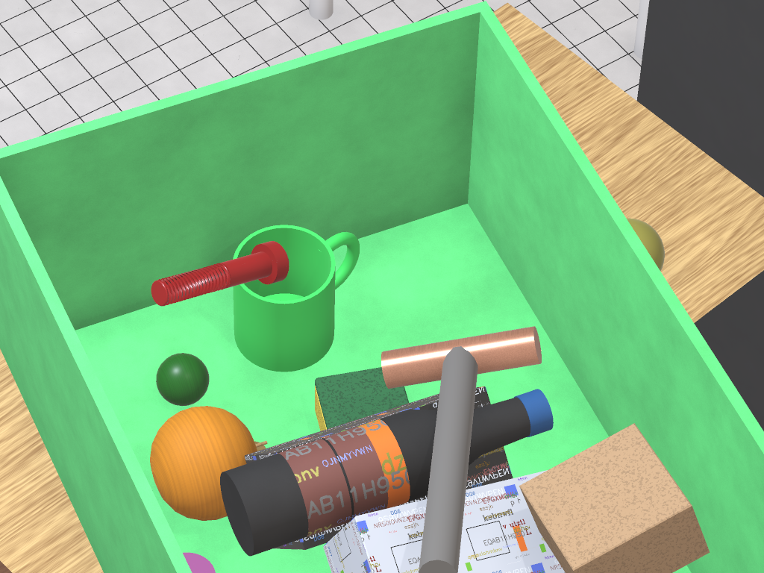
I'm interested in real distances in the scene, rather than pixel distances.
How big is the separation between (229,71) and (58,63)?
19.6 cm

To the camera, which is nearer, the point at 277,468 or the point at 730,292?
the point at 277,468

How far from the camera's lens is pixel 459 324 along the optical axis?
2384mm

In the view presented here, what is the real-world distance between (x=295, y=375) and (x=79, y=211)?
214mm

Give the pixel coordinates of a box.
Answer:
[615, 510]

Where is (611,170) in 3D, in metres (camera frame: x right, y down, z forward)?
(0.185, -0.094, 2.493)

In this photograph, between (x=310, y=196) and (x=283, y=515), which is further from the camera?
(x=310, y=196)

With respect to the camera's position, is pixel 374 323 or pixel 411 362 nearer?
pixel 411 362

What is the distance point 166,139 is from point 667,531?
1.653ft

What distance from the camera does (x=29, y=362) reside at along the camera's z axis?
88.82 inches

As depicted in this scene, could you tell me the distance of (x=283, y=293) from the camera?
2395mm

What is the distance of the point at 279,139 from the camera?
2307mm

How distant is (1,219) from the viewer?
2.178 metres

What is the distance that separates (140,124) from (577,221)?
324 millimetres

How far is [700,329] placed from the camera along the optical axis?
2959mm

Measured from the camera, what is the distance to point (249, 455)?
7.210 ft

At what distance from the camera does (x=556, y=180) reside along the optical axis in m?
2.254

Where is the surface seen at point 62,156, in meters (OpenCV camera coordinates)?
(-0.230, -0.094, 2.219)

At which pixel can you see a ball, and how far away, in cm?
[182, 379], 229.9 cm
